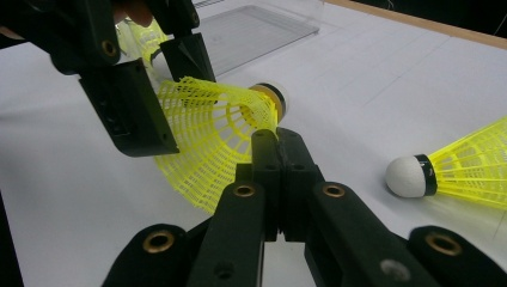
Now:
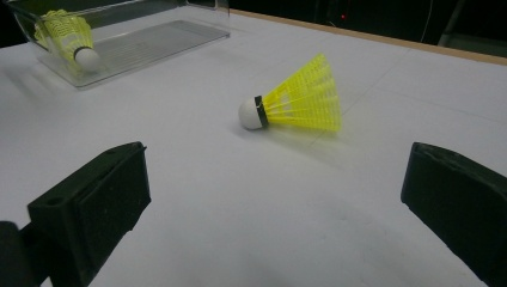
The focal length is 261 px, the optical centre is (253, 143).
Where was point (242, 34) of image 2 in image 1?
[332, 29]
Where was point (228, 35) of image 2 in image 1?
[317, 31]
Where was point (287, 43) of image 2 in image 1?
[395, 48]
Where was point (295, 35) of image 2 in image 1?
[400, 35]
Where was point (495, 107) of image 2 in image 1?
out of view
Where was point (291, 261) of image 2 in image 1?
out of view
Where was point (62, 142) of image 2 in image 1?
[155, 188]
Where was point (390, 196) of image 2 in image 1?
out of view
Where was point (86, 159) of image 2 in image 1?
[192, 223]
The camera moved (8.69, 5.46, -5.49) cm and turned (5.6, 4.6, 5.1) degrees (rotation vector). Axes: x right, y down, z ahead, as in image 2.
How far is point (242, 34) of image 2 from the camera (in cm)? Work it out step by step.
Same point in image 1: (332, 29)
Lens distortion: small
Corrected for the turn = (332, 29) rotated by (-5.6, -4.6, -5.1) degrees = (298, 55)
Shift in x = 298 - 242 = 56 px
Pixels from centre = 298 - 253 = 45 px
Depth = (focal length * move right - pixels from centre * move ahead) / shift = (261 * 8.69 - 45 * (-5.49)) / 56 = (2268.09 - (-247.05)) / 56 = 2515.14 / 56 = 44.9 cm
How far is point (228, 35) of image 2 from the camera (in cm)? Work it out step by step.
Same point in image 1: (317, 31)
Lens distortion: small
Corrected for the turn = (317, 31) rotated by (-5.6, -4.6, -5.1) degrees = (285, 57)
Shift in x = 285 - 228 = 57 px
Pixels from centre = 285 - 253 = 32 px
Depth = (focal length * move right - pixels from centre * move ahead) / shift = (261 * 8.69 - 32 * (-5.49)) / 57 = (2268.09 - (-175.68)) / 57 = 2443.77 / 57 = 42.9 cm
